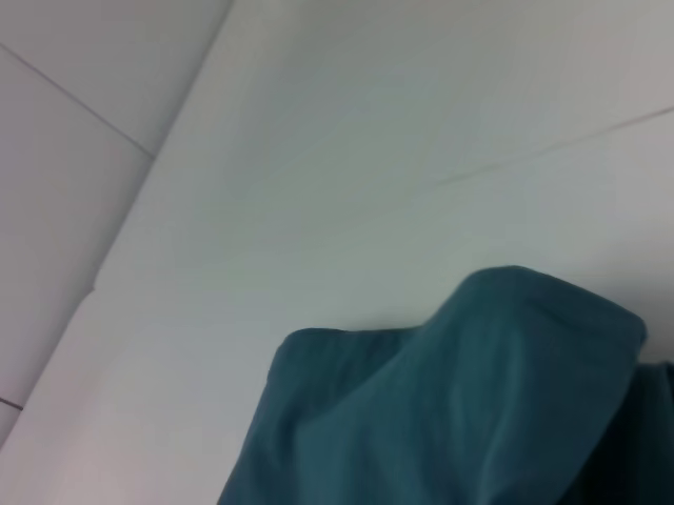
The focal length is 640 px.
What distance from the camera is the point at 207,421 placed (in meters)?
0.467

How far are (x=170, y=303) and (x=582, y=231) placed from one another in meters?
0.427

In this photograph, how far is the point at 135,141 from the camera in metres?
0.929

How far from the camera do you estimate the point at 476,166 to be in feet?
1.335

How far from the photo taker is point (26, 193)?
2.667 feet

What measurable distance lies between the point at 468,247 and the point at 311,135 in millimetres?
276

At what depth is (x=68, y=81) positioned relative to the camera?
0.863m

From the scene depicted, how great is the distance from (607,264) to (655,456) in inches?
3.98

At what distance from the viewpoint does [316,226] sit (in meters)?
0.507

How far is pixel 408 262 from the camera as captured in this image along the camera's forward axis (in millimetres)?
404

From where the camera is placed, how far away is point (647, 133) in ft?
1.070

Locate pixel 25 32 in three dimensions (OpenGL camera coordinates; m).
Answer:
(-0.407, 0.287, -0.827)

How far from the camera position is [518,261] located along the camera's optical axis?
33.9 cm

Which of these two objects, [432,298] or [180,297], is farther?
[180,297]

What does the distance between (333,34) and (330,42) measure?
0.041ft

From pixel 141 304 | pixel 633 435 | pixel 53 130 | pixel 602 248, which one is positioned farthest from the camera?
pixel 53 130

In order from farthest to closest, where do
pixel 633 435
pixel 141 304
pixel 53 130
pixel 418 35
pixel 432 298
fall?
pixel 53 130
pixel 141 304
pixel 418 35
pixel 432 298
pixel 633 435

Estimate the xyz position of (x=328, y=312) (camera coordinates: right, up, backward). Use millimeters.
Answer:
(-10, -40, -435)

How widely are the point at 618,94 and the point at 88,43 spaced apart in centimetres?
75.9

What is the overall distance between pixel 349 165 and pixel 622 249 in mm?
265

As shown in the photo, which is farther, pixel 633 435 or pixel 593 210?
pixel 593 210

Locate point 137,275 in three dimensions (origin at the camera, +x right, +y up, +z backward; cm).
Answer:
(-23.5, -2.3, -73.4)

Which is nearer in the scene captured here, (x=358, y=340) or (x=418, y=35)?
(x=358, y=340)
